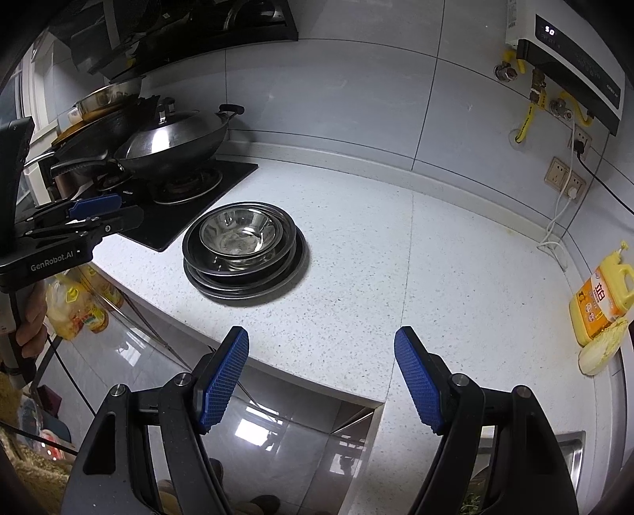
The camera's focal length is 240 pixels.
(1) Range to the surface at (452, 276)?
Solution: 40.8 centimeters
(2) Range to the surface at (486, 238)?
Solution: 50.7 centimeters
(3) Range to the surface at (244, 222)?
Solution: 42.0 centimeters
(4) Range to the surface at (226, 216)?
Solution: 40.6 centimeters
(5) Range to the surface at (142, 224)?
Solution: 44.8 centimeters
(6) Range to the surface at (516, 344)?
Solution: 30.7 centimeters
